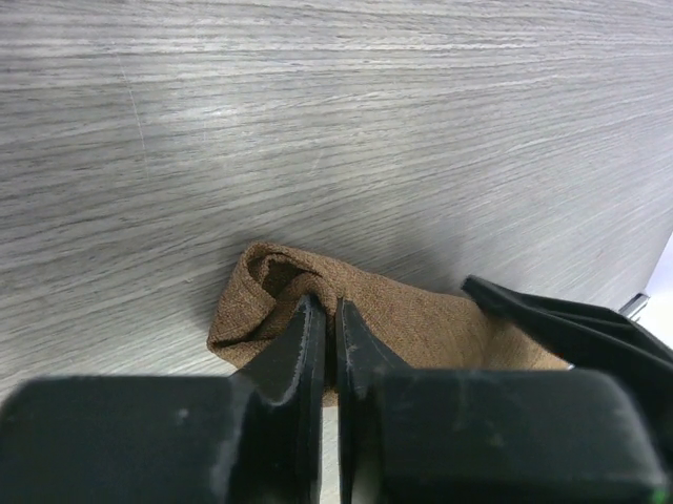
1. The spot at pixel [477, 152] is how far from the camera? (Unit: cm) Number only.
21.0
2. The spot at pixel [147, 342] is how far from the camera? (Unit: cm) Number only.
13.7
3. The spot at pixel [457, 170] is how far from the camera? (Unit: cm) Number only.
20.6
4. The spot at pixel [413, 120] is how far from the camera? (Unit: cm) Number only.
17.2
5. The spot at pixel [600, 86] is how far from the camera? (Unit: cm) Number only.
26.6
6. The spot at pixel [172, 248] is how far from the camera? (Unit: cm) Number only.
12.9
